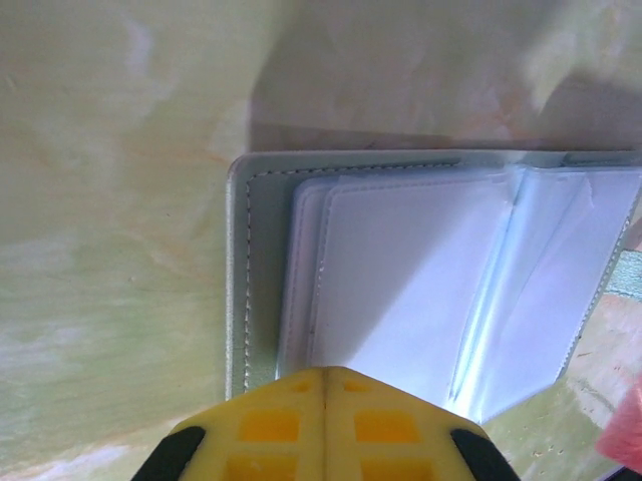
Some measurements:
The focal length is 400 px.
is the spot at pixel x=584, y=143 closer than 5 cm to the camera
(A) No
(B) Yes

A

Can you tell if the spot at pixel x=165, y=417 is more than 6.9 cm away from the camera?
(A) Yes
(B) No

A

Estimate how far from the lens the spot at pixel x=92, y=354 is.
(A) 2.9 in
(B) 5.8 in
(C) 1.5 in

A

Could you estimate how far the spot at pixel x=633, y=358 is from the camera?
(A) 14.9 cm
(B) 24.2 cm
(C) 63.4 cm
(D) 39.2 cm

B

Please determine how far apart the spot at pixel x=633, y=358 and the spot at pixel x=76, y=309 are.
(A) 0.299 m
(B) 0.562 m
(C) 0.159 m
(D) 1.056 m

A

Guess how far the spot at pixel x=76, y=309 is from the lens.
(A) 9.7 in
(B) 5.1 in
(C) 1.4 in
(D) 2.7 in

D

